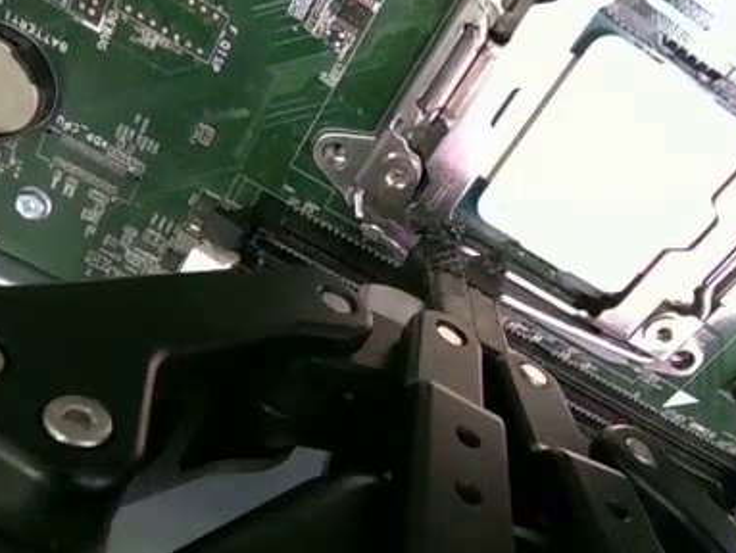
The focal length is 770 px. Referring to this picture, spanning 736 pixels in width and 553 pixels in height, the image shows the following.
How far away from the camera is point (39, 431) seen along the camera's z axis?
0.069 m

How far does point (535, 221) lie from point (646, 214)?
0.073 ft

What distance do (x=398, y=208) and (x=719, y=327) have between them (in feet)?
0.261

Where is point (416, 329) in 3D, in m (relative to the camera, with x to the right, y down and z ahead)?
(0.007, 0.008, 0.117)

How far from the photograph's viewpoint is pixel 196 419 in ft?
0.318

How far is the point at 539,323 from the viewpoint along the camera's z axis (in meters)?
0.175

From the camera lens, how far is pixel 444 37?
0.471 ft

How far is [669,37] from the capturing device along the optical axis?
14.0cm

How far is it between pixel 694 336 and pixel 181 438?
12.6cm

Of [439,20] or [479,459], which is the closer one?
[479,459]

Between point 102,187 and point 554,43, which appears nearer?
point 554,43

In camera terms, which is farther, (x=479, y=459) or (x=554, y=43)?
(x=554, y=43)

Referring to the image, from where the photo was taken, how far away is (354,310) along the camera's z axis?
0.375 ft

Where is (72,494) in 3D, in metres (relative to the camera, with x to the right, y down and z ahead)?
(-0.026, 0.019, 0.067)

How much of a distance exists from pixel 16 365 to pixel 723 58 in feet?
0.426

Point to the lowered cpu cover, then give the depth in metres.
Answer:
[437, 60], 0.146 metres

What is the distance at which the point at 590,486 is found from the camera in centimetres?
9.2

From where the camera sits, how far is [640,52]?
0.138m
